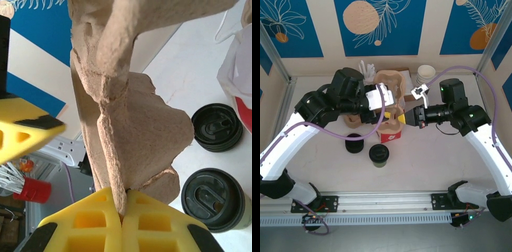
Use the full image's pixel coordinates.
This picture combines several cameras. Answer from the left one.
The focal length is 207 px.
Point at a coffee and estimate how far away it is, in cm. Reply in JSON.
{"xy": [217, 199], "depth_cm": 27.7}
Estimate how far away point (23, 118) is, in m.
0.10
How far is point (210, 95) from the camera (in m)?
0.49
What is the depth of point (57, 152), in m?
0.48
